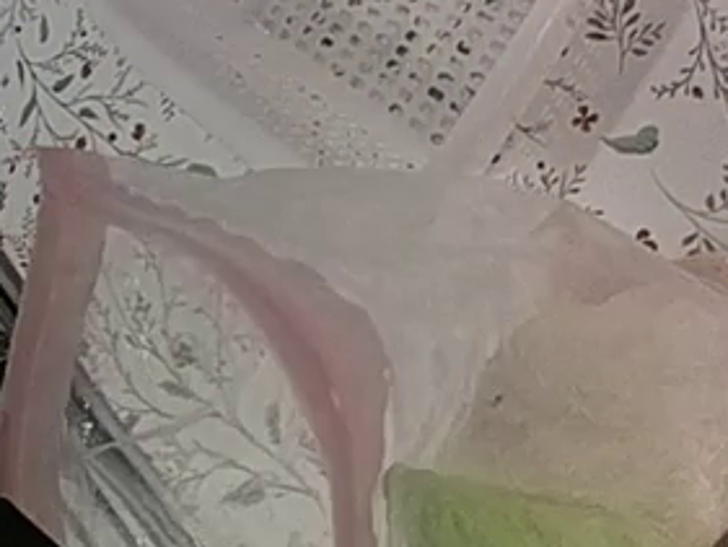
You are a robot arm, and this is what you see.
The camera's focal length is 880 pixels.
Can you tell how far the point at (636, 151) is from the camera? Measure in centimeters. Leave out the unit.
40.5

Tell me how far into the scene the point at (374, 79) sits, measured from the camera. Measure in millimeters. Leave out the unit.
481

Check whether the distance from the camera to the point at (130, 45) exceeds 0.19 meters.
yes

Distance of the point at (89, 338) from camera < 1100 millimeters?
yes

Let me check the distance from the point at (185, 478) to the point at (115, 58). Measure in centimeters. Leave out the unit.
29.4

